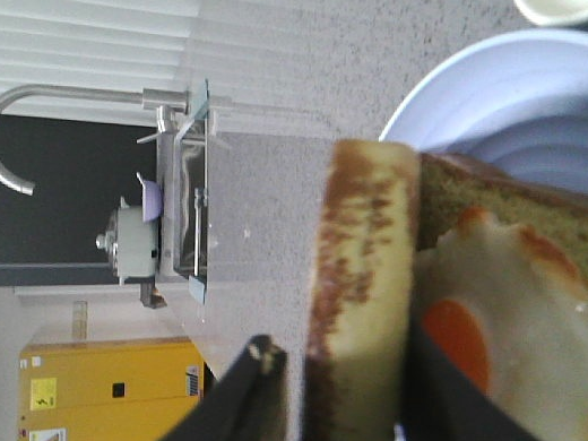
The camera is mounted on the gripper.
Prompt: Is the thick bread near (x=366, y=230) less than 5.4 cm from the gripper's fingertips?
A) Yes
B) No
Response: A) Yes

